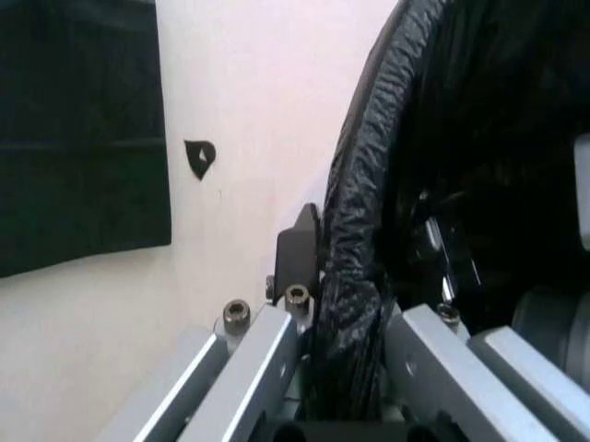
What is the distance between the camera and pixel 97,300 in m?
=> 0.438 meters
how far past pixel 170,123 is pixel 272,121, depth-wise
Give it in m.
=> 0.097 meters
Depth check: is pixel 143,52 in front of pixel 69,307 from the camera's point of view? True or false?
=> true
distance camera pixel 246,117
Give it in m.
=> 0.491 meters
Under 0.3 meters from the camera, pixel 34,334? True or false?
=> false
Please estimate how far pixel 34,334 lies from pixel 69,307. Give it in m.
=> 0.046 meters
